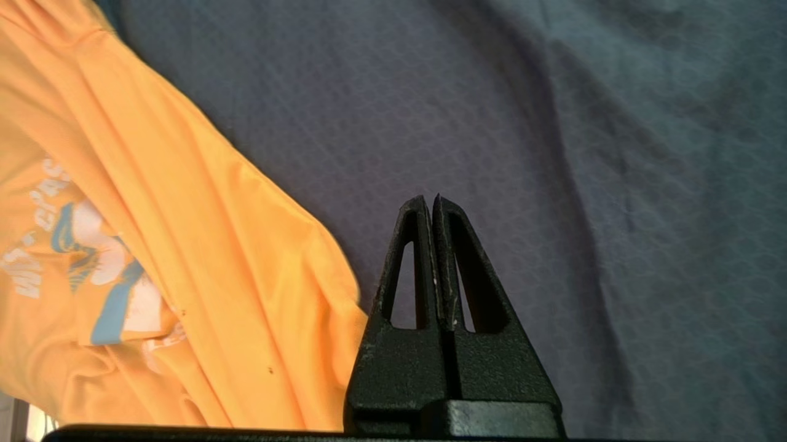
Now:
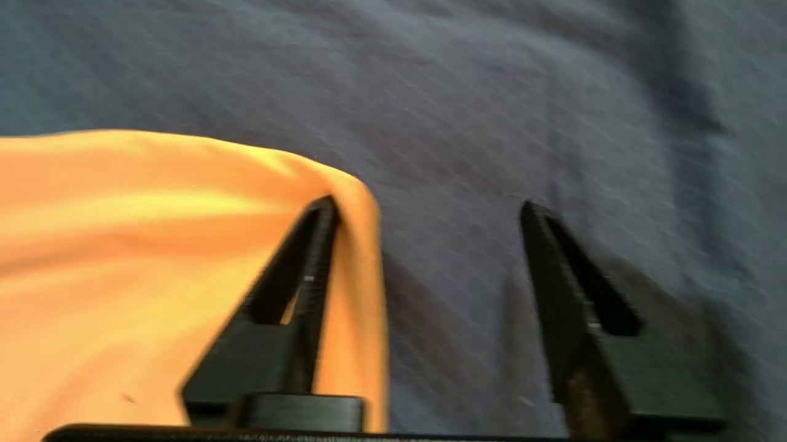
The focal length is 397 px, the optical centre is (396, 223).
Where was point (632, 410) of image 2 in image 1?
on the gripper
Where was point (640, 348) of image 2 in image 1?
on the gripper
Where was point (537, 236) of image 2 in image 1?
on the gripper
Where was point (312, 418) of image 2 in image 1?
on the gripper
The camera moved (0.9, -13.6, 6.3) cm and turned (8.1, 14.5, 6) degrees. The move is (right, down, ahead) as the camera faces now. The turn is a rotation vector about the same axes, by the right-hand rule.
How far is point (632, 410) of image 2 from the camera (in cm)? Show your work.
Same point in image 1: it moves with the camera, so can't triangulate
Estimated depth ≈ 6.3 cm
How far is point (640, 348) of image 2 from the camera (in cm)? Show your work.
Same point in image 1: it moves with the camera, so can't triangulate
Estimated depth ≈ 7.3 cm
